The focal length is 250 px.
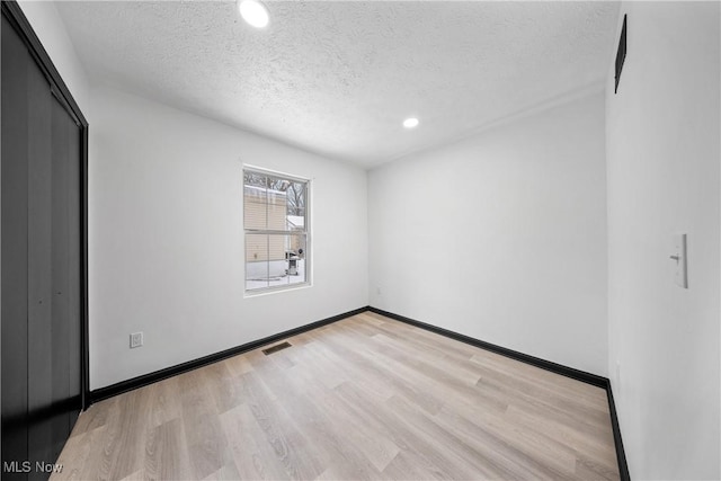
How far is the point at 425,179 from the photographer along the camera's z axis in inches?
129

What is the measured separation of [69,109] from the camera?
1.55 meters

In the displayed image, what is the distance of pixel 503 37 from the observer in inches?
59.6

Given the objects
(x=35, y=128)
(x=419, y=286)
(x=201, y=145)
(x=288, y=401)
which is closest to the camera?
(x=35, y=128)

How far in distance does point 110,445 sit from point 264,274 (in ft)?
5.89

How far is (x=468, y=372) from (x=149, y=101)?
373cm

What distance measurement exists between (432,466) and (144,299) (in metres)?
2.48

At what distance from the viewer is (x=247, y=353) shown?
2678 mm

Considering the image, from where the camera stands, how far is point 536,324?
2.36 m

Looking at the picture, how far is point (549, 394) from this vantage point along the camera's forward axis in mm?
1930

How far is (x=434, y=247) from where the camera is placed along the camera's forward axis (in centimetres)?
320

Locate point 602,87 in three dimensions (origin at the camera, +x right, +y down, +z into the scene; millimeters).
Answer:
(1942, -1231, 1980)

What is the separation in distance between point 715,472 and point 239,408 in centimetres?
221

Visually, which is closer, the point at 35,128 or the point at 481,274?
the point at 35,128

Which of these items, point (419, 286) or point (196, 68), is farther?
point (419, 286)

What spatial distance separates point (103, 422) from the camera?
166cm

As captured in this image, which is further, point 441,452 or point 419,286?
point 419,286

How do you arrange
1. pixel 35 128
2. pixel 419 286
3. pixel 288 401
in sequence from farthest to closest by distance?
pixel 419 286, pixel 288 401, pixel 35 128

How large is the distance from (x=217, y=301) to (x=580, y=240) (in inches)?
135

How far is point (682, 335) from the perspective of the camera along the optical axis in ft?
2.10

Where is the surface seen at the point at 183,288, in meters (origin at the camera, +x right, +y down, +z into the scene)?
(-1.67, 0.46, 2.32)

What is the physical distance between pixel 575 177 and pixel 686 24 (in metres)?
1.85

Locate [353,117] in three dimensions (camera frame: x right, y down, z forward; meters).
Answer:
(-0.07, -1.24, 2.48)
